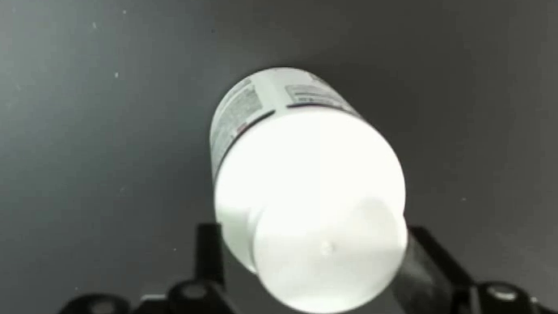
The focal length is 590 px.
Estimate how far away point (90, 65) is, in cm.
23.6
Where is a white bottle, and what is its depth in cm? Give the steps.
Pixel: (306, 168)
Opposite edges: (237, 258), (371, 125)
Span in the image = √((371 − 237)² + (258 − 125)²) = 189 px
True span ≈ 5.1 cm
Distance from the camera = focal length × true span / span in the image = 590 × 5.1 / 189 = 15.9 cm
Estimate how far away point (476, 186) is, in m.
0.26
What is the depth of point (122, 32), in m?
0.23
